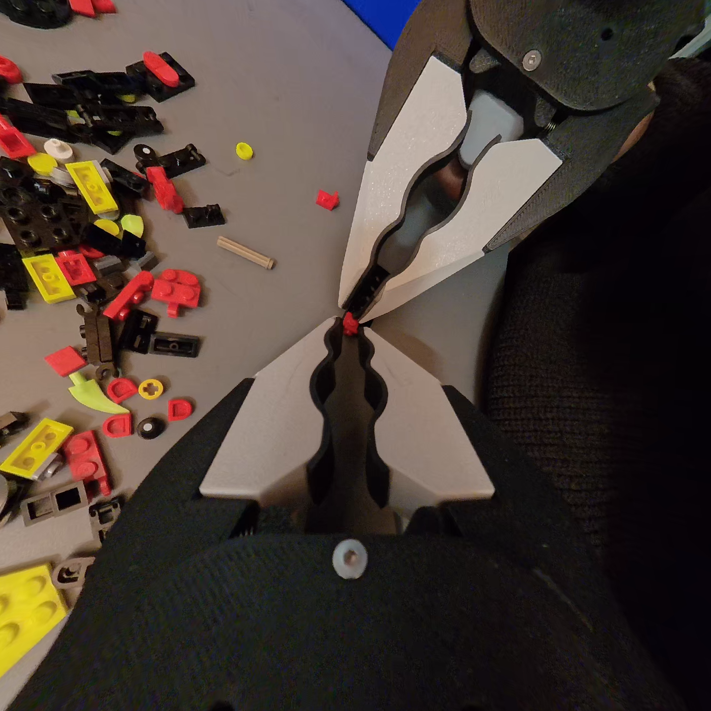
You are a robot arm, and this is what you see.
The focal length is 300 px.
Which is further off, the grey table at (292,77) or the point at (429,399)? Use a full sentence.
Of the grey table at (292,77) and the point at (429,399), the more distant from the viewpoint is the grey table at (292,77).
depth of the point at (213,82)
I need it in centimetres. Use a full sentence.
From the viewpoint of this photo, the point at (213,82) is 15.5 cm away.
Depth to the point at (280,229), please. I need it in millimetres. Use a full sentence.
Relative to the camera, the point at (280,229) sits at a depth of 155 mm.
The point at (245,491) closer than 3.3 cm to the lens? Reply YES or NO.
NO
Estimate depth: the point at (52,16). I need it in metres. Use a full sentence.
Along the camera's viewing axis, the point at (52,16) is 0.123 m out.
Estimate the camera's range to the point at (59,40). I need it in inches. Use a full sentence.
In camera coordinates, the point at (59,40) has a depth of 4.9 in.
